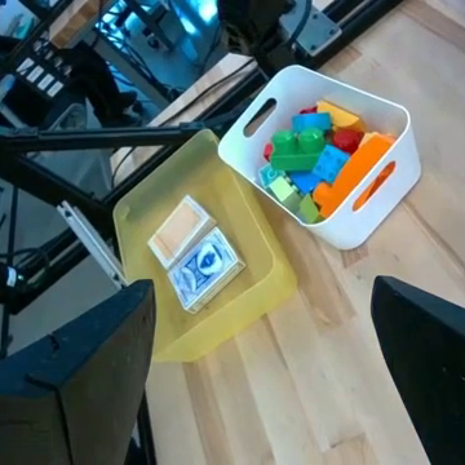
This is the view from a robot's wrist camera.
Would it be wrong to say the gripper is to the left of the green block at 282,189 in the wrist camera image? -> no
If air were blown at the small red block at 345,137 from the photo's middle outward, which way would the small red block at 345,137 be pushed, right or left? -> right
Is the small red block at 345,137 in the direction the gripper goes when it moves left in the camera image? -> no
